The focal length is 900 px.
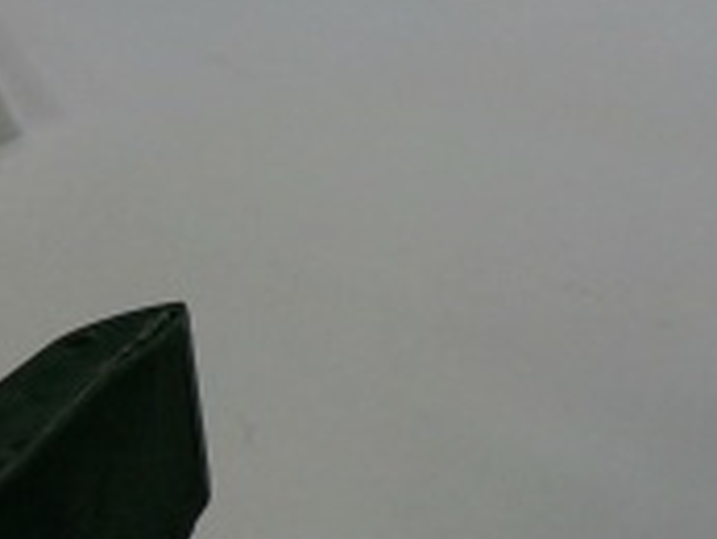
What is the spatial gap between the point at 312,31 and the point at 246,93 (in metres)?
0.05

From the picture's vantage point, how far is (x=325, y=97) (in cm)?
33.8

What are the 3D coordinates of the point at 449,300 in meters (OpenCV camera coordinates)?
(0.024, 0.008, 0.236)

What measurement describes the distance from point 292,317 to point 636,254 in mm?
92

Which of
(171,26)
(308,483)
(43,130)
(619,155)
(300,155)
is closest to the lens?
(308,483)

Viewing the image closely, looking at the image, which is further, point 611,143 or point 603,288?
point 611,143

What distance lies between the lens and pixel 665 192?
254 mm

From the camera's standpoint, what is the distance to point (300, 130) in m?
0.32

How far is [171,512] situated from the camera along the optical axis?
0.09m

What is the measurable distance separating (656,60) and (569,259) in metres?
0.12

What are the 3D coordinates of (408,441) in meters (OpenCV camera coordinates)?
(0.012, 0.038, 0.201)

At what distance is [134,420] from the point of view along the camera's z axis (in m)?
0.09

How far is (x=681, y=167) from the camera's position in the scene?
0.26 meters

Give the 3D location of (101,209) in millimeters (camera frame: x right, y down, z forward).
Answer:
(-78, -19, 304)

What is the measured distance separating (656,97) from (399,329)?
0.14 metres

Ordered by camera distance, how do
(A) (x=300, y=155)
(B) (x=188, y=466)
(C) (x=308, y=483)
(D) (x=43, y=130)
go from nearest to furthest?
(B) (x=188, y=466) → (C) (x=308, y=483) → (A) (x=300, y=155) → (D) (x=43, y=130)

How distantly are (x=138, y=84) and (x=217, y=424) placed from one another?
194 mm

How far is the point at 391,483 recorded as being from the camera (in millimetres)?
193

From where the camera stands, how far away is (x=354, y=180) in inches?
11.44

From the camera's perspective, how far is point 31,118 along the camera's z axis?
0.36m

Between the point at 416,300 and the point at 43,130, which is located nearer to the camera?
the point at 416,300

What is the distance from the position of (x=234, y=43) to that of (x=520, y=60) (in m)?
0.12

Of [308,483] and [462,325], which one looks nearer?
[308,483]
